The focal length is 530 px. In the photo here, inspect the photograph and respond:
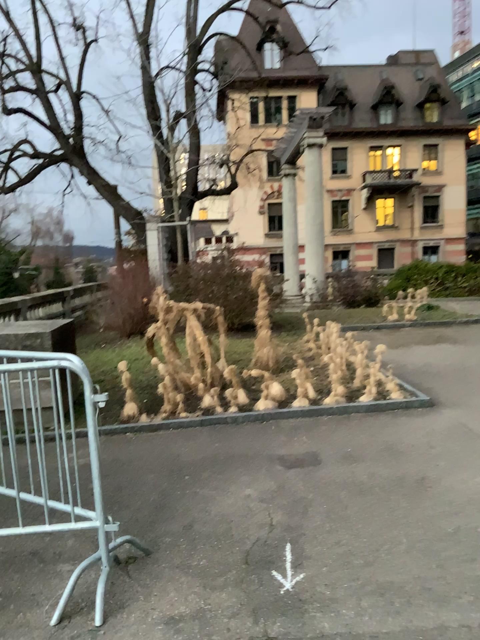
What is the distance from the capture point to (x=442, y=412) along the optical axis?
4992 millimetres

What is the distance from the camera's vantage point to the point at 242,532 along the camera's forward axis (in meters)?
3.01

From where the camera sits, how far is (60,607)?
7.89 feet

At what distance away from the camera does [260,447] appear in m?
4.43

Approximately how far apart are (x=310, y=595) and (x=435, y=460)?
181cm

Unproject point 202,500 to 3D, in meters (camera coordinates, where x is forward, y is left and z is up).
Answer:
(3.46, 0.24, -1.22)

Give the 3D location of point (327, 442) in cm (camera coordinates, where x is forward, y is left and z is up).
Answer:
(446, -74, -109)

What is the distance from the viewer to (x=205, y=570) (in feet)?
8.73

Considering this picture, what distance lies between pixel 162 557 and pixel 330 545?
2.90 feet

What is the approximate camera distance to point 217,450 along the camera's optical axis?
441 cm

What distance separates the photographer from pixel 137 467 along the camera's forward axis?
13.4 ft

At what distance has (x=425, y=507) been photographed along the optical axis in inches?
123

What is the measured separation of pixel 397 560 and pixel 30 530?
177 centimetres

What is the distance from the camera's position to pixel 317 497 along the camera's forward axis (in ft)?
11.1

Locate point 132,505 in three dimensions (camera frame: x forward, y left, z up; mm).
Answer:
(3432, 688, -1241)
